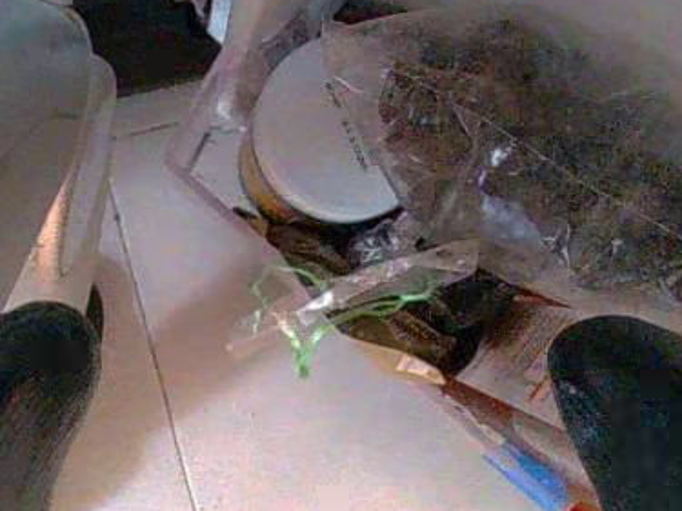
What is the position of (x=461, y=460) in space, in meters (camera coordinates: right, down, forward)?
(0.085, 0.147, 0.536)

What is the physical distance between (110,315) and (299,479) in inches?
6.93

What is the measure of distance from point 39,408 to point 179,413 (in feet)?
1.46

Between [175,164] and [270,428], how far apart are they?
0.19 meters

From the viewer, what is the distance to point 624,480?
91mm

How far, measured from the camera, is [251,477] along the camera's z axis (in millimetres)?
512

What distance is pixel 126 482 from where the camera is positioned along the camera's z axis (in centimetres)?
49.6

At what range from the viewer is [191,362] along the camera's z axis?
1.662 feet

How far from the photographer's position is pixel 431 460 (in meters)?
0.53

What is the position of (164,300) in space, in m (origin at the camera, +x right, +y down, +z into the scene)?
(-0.123, 0.032, 0.504)

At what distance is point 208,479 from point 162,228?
0.18 m

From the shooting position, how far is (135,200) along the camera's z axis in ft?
1.64

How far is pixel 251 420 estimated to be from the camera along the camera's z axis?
0.51 m

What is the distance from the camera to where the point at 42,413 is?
7.7cm

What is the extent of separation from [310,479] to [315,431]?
1.33 inches

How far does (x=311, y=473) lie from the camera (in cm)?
51.9

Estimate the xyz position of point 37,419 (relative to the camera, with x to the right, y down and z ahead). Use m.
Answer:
(-0.033, 0.018, 0.076)
